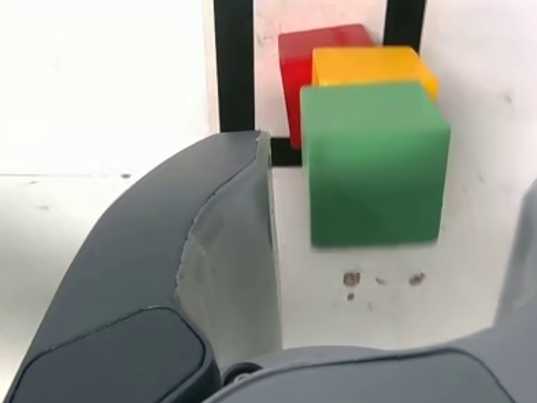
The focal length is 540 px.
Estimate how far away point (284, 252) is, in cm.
31.7
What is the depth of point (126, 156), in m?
0.285
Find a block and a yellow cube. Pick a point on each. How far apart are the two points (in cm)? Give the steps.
Block: pixel (296, 44), depth ≈ 23.4 cm
Yellow cube: pixel (371, 65), depth ≈ 19.6 cm
Gap across the image ≈ 3.1 cm
Depth gap = 23.4 − 19.6 = 3.8 cm
Total distance = √(gap across the image² + depth gap²) = √(3.1² + 3.8²) = 4.9 cm
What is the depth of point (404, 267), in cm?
32.2
